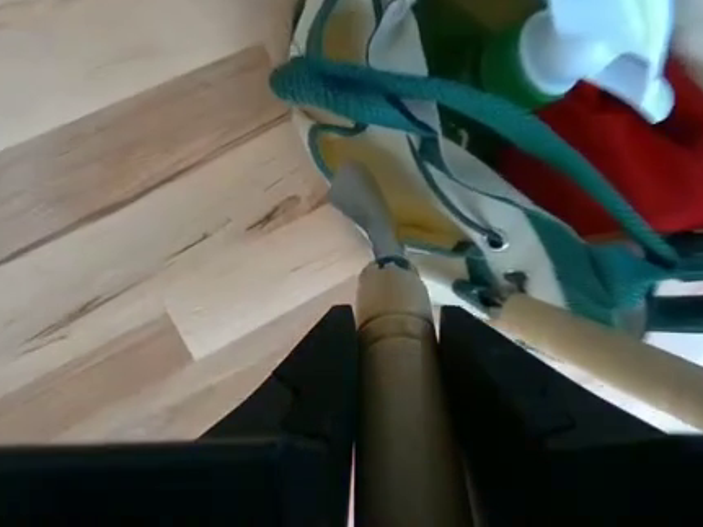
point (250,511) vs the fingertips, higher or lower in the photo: Lower.
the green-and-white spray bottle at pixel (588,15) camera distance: 5.9 inches.
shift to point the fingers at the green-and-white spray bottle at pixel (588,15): 2.2 inches to the right; 2.4 inches up.
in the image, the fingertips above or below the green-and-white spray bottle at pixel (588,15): Below.
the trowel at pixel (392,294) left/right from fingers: 0.1 inches to the left.
